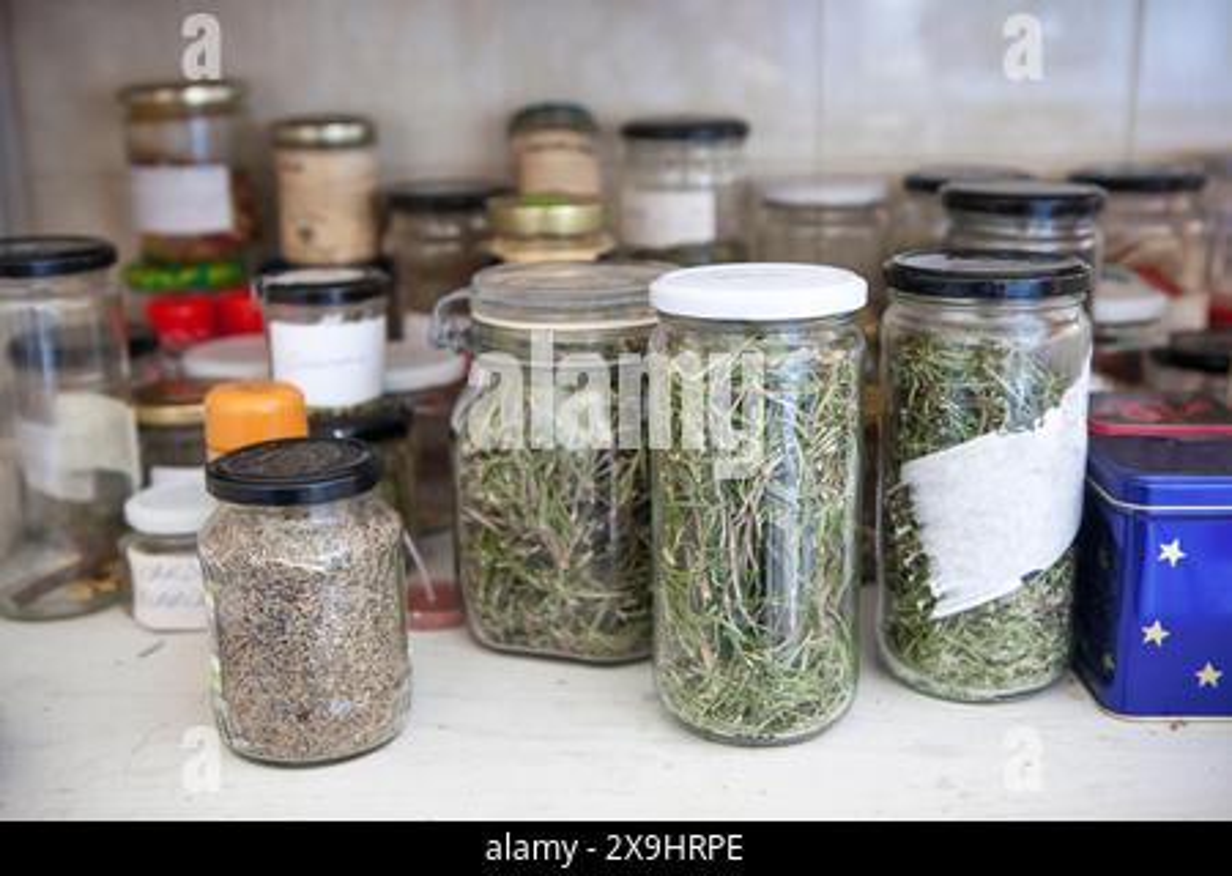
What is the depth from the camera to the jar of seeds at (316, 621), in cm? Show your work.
Edge pixels: (294, 437), (310, 767)
True span across the view ≈ 18.7 cm
Span in pixels = √((310 - 294)² + (767 - 437)²) = 330 px
Focal length ≈ 1370 px
Distance = focal length · true span / span in pixels = 1370 · 18.7 / 330 = 77.6 cm
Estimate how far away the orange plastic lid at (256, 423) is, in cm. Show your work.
Edge pixels: (203, 419), (308, 419)
True span across the view ≈ 6.8 cm
Span in pixels = 308 - 203 = 105 px
Distance = focal length · true span / span in pixels = 1370 · 6.8 / 105 = 88.7 cm
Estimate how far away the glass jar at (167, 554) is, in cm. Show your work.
Edge pixels: (169, 479), (162, 631)
True span across the view ≈ 10.9 cm
Span in pixels = √((169 - 162)² + (631 - 479)²) = 152 px
Distance = focal length · true span / span in pixels = 1370 · 10.9 / 152 = 98.2 cm
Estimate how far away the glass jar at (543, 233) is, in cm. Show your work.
Edge pixels: (487, 243), (613, 240)
True span across the view ≈ 9.7 cm
Span in pixels = √((613 - 487)² + (243 - 240)²) = 126 px
Distance = focal length · true span / span in pixels = 1370 · 9.7 / 126 = 105.5 cm
